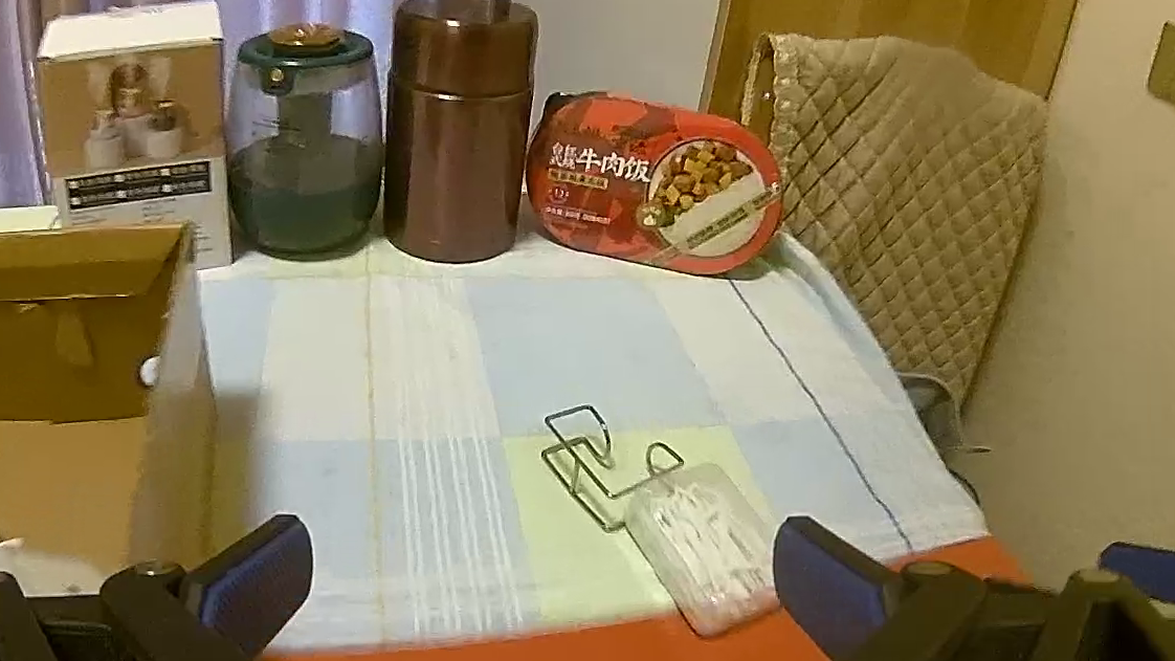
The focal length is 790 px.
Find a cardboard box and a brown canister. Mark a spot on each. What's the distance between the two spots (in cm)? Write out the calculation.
Cardboard box: pixel (131, 82), depth ≈ 45.7 cm
Brown canister: pixel (462, 68), depth ≈ 54.2 cm
Gap in the image plane ≈ 22.1 cm
Depth gap = 54.2 - 45.7 = 8.5 cm
Straight-line distance = √(gap in the image plane² + depth gap²) = √(22.1² + 8.5²) = 23.7 cm
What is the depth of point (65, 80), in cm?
43.5
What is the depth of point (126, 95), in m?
0.461
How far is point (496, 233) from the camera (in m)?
0.627
